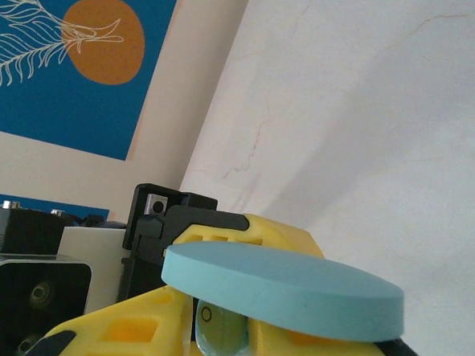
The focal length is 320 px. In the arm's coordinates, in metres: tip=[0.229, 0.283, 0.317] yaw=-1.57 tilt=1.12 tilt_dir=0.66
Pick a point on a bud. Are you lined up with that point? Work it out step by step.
Bud: at (211, 329)
Where the gripper would land if it went straight down: (220, 298)
Offset right in the picture ≈ 0.004 m
Offset up in the picture ≈ -0.008 m
Picture right, in the arm's axes = (cos(yaw), sin(yaw)) = (cos(-1.57), sin(-1.57)) = (0.001, -1.000)
Picture up, in the arm's axes = (-sin(yaw), cos(yaw)) = (1.000, 0.001)
Move = offset right × picture right + offset up × picture up = 0.004 × (0.001, -1.000) + (-0.008) × (1.000, 0.001) = (-0.008, -0.004) m
New position = tip + move = (0.229, 0.283) + (-0.008, -0.004) = (0.221, 0.279) m
Length of the move = √((-0.008)² + (-0.004)²) = 0.009 m
Lined up (within 0.02 m)? 0.009 < 0.02, so yes
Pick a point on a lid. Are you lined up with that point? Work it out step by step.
Lid: at (282, 289)
Where the gripper would land if it went straight down: (220, 298)
Offset right in the picture ≈ 0.037 m
Offset up in the picture ≈ 0.002 m
Picture right, in the arm's axes = (cos(yaw), sin(yaw)) = (cos(-1.57), sin(-1.57)) = (0.001, -1.000)
Picture up, in the arm's axes = (-sin(yaw), cos(yaw)) = (1.000, 0.001)
Move = offset right × picture right + offset up × picture up = 0.037 × (0.001, -1.000) + 0.002 × (1.000, 0.001) = (0.002, -0.037) m
New position = tip + move = (0.229, 0.283) + (0.002, -0.037) = (0.231, 0.246) m
Length of the move = √(0.002² + (-0.037)²) = 0.037 m
Lined up (within 0.02 m)? 0.037 ≥ 0.02, so no
